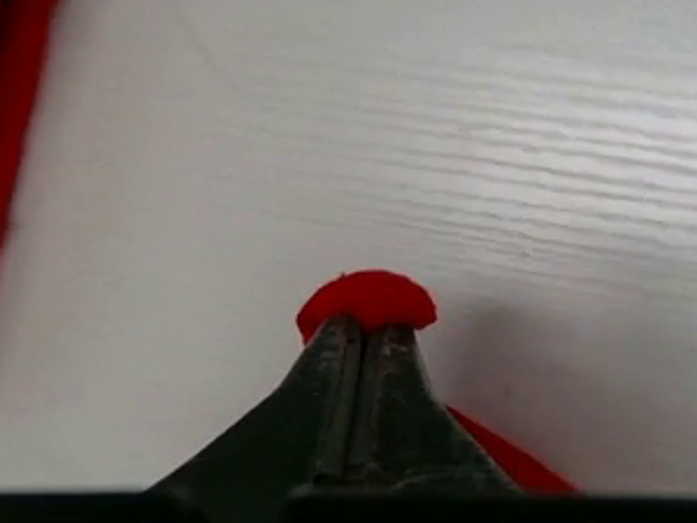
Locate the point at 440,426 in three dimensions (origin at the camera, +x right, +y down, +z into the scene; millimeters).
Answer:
(10, 18, 97)

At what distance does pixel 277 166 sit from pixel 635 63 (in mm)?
94

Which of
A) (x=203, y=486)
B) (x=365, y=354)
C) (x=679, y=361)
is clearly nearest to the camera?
(x=203, y=486)

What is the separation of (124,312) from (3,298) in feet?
0.130

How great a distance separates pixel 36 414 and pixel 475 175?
0.468ft

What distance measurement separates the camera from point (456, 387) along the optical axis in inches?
8.98

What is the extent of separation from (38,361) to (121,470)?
0.040m

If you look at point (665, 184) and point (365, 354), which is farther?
point (665, 184)

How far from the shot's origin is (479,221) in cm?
22.6

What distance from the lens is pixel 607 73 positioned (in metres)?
0.215

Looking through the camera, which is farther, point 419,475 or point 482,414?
point 482,414

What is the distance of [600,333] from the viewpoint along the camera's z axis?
0.217m

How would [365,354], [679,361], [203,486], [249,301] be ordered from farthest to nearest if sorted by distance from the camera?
[249,301] → [679,361] → [365,354] → [203,486]

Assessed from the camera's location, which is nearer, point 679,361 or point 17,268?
point 679,361

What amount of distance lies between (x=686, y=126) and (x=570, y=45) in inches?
1.34

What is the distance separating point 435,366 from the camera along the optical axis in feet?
0.753

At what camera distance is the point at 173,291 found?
0.252 meters

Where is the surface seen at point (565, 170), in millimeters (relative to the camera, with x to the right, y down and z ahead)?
(53, -22, 219)

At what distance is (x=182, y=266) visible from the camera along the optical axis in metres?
0.251

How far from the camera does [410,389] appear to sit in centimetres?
11.0

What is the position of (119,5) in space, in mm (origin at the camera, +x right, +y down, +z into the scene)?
(-64, -71, 256)

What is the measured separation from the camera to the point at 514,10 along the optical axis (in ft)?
0.729

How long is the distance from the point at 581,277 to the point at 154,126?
122mm
